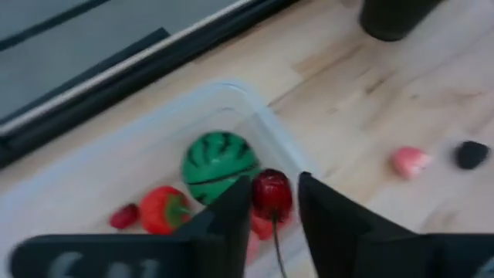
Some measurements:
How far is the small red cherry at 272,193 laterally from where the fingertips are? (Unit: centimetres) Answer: left by 0.1
